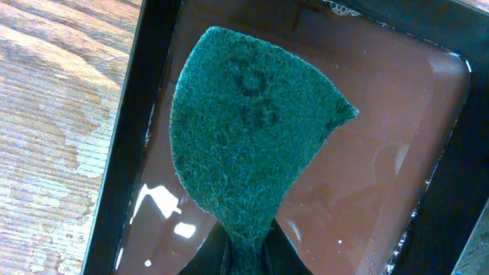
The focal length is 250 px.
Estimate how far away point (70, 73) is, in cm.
13.6
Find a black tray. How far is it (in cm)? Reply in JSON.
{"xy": [444, 21], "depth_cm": 12.1}
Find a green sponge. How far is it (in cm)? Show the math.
Position in the image: (260, 108)
Endpoints: (200, 206), (291, 54)
Apparent size = √((291 - 200)² + (206 - 54)²) = 177 px
Physical size ≈ 5.4 cm
Depth = focal length · physical size / apparent size = 250 · 5.4 / 177 = 7.6 cm
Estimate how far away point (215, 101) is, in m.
0.074
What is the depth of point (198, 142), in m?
0.074
